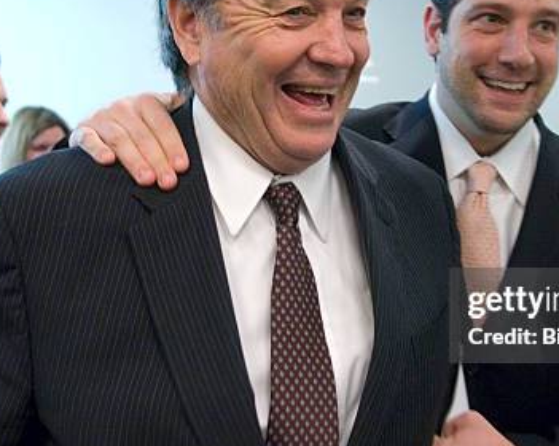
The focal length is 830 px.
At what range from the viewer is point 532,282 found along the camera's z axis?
120cm

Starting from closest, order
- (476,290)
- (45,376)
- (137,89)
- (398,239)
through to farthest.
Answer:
(45,376), (398,239), (476,290), (137,89)

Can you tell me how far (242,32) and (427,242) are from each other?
334mm

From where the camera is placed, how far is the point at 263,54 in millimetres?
840

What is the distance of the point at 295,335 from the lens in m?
0.83

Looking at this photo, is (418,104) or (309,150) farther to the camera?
(418,104)

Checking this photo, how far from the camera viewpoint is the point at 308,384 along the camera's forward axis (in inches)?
32.4

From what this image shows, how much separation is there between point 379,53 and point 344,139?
1.68 metres

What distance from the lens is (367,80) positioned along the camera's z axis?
2.73 meters

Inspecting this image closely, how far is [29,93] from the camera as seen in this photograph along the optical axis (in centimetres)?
314

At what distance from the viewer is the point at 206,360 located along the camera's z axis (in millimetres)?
775

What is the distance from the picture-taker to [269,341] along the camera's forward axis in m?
0.84

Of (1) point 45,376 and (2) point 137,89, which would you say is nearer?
(1) point 45,376

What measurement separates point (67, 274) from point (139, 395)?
13 cm

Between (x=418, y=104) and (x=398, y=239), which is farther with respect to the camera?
(x=418, y=104)

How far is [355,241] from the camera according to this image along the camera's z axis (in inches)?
37.1

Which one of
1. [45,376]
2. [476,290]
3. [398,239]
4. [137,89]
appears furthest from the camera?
[137,89]

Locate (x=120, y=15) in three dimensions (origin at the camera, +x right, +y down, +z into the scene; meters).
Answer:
(-0.56, -0.73, 2.96)

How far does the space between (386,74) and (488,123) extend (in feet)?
4.98

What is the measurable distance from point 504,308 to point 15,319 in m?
0.70

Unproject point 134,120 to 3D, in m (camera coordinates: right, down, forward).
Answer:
(-0.15, -0.11, 0.89)

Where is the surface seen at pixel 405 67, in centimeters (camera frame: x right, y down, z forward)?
(40, -50, 264)

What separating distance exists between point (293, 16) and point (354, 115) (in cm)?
54
